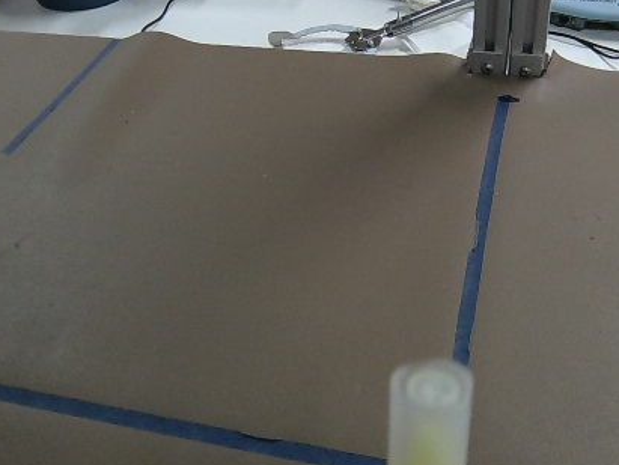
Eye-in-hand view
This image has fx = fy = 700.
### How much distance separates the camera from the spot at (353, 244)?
47.7 centimetres from the camera.

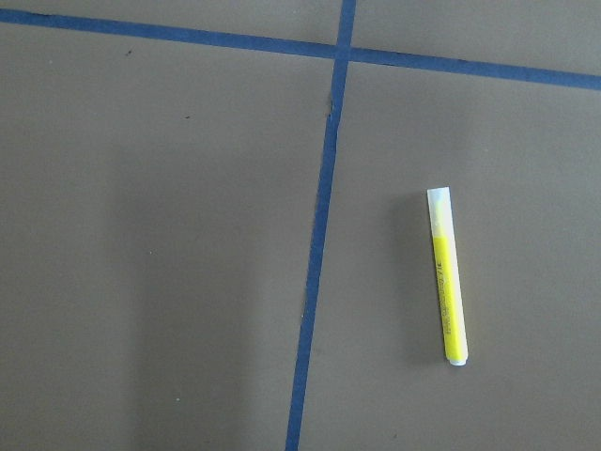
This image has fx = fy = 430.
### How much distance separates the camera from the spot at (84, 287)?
33.7 centimetres from the camera.

